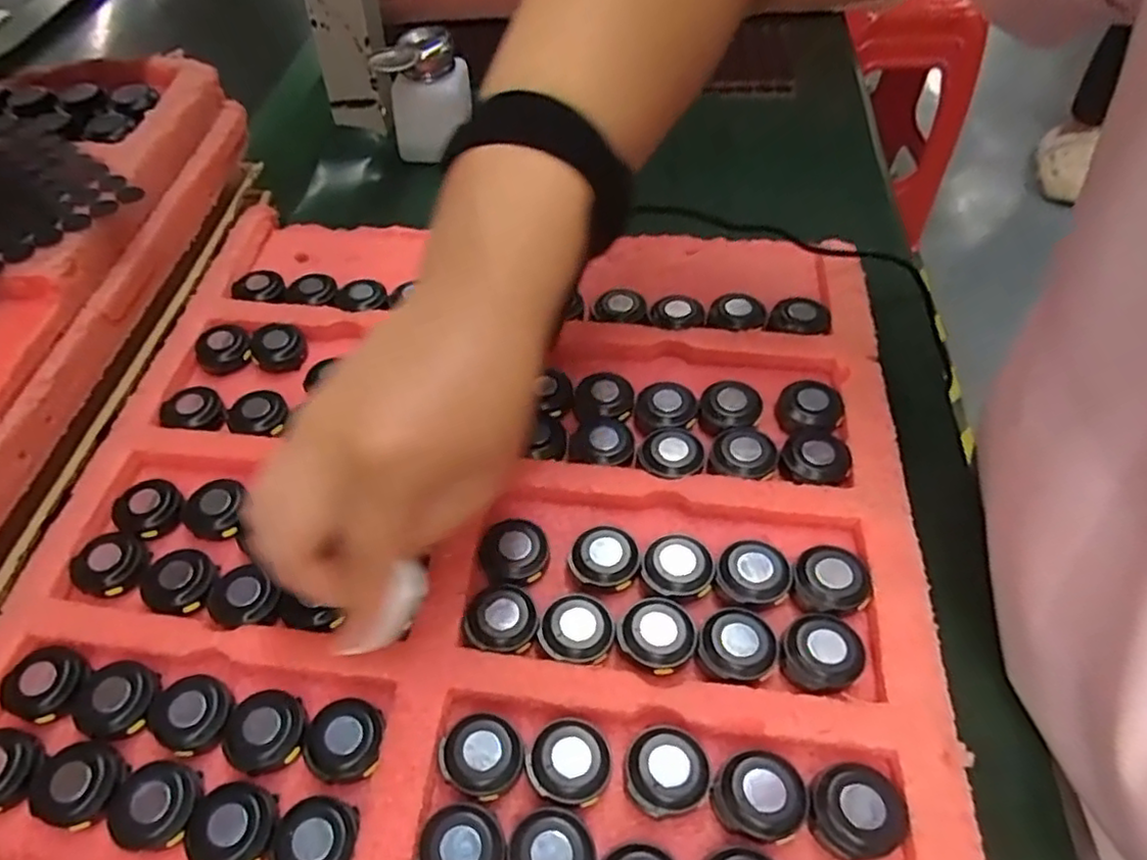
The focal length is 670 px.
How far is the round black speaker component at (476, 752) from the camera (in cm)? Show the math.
Edge pixels: (481, 713), (481, 801)
Real span: about 3.2 cm
Apparent span = 801 - 713 = 88 px
Depth = focal length * real span / apparent span = 670 * 3.2 / 88 = 24.4 cm
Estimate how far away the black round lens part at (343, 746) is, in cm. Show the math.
Edge pixels: (344, 698), (344, 784)
Real span: about 3.2 cm
Apparent span = 784 - 698 = 86 px
Depth = focal length * real span / apparent span = 670 * 3.2 / 86 = 24.9 cm
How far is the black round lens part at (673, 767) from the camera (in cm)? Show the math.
Edge pixels: (664, 726), (664, 816)
Real span: about 3.2 cm
Apparent span = 816 - 726 = 90 px
Depth = focal length * real span / apparent span = 670 * 3.2 / 90 = 23.8 cm
